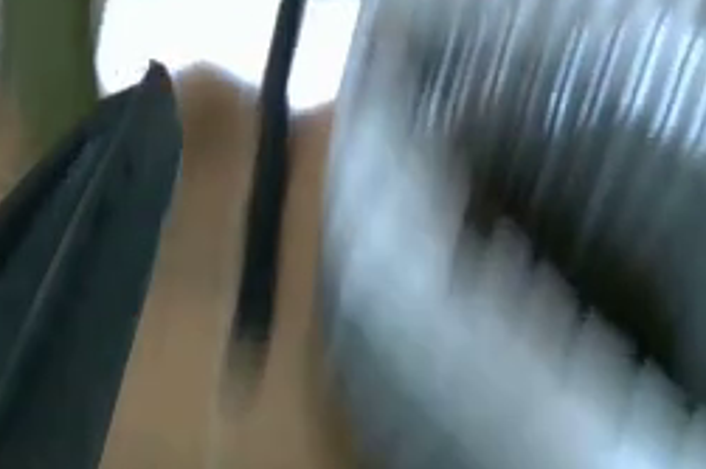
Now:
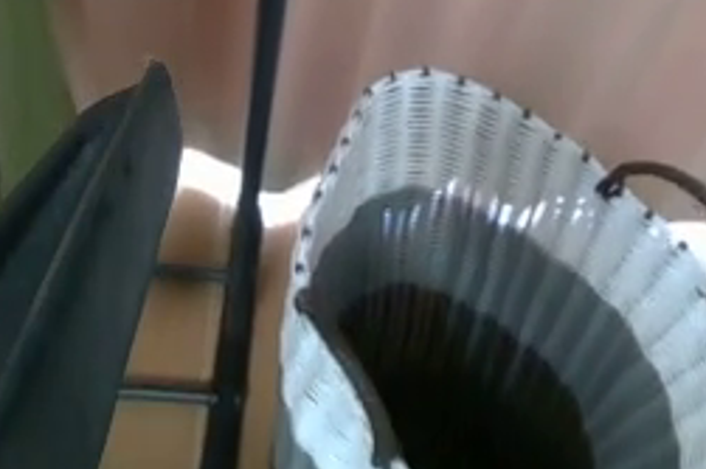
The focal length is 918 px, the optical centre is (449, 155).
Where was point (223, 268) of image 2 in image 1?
[255, 113]
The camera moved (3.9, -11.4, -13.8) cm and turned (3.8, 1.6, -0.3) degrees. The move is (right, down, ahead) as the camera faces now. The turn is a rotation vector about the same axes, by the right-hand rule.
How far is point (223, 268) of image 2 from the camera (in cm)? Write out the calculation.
Same point in image 1: (255, 113)
Lens distortion: small
Without the rotation = (255, 113) rotated by (-3.8, -1.6, 0.3) degrees = (228, 173)
Shift in y = 173 - 268 = -95 px
Pixels from centre = 173 - 155 = 18 px
Depth = (focal length × move down - pixels from centre × move ahead) / shift = (918 × (-11.4) - 18 × (-13.8)) / (-95) = (-10465.2 - (-248.4)) / (-95) = -10216.8 / (-95) = 107.5 cm
